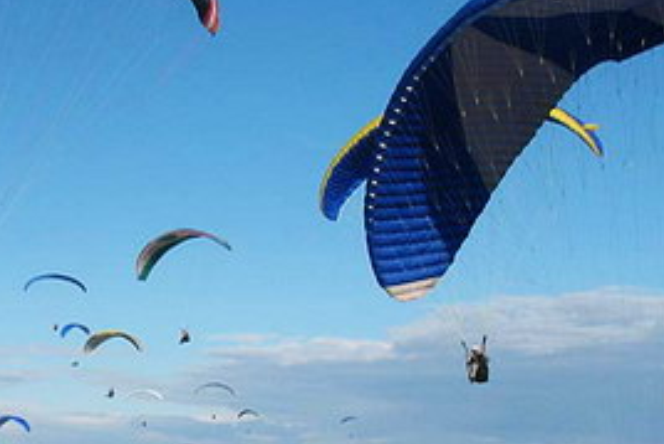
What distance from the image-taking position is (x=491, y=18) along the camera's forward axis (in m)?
17.5

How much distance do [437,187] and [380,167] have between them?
1.41m

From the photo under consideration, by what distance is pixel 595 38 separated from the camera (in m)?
18.4

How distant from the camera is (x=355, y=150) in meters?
23.5

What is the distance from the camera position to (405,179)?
62.5 feet

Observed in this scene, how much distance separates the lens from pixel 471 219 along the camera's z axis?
812 inches

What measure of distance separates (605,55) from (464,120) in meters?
2.29

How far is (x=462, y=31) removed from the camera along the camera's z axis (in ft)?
57.4

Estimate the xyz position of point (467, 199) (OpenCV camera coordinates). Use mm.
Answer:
(2234, -354, 20290)

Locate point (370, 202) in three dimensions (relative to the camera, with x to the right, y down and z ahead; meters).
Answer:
(0.58, -0.30, 18.76)

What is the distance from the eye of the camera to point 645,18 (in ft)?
57.9

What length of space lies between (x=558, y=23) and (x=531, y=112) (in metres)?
2.15

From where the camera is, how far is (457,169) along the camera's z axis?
780 inches

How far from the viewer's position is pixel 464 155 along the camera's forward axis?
19.8 metres

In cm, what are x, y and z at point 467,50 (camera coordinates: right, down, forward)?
(195, -250, 1799)
